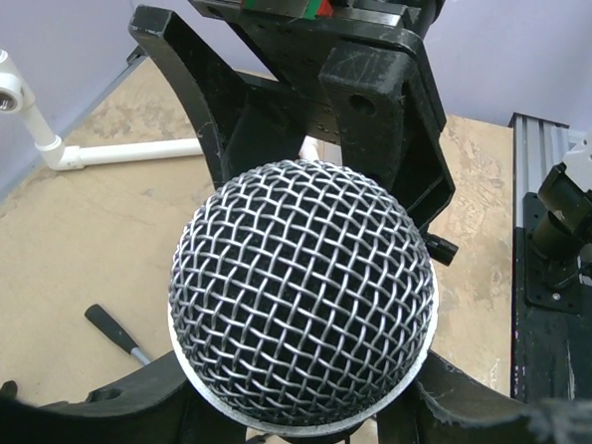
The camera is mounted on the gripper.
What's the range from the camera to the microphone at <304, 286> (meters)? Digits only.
0.069
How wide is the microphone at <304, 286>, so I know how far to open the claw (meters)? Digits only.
0.051
